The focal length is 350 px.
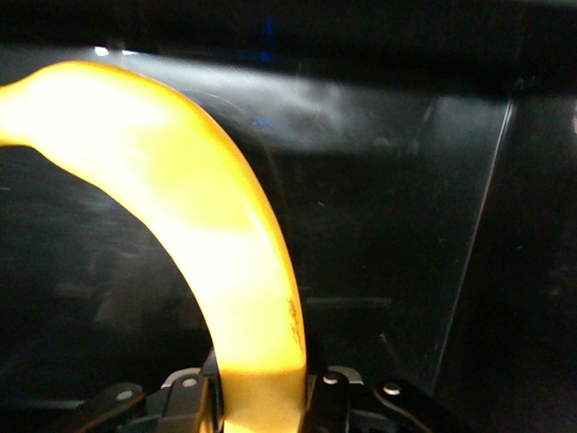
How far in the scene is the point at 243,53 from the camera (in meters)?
0.16

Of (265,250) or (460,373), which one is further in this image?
(460,373)

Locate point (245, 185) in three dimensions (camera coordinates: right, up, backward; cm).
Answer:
(-1.2, 0.9, -9.1)

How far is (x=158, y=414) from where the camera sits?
4.17 inches

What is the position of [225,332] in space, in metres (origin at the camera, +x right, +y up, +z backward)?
(-0.019, -0.033, -0.103)

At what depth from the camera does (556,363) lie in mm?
143

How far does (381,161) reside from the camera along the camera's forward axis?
0.594 feet

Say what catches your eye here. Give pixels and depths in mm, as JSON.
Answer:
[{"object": "banana", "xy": [206, 225], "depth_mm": 92}]

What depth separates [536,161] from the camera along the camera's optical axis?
155 millimetres

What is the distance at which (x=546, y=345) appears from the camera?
0.15 meters

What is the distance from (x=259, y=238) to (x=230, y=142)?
0.03m

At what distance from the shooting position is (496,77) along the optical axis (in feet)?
0.54

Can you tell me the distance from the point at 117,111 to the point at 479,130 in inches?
6.64

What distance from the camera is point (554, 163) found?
147 millimetres

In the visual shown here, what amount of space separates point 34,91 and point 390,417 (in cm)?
13.0

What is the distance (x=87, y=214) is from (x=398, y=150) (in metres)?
0.17

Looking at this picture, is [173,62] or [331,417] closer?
[331,417]

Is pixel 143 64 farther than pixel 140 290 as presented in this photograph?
No
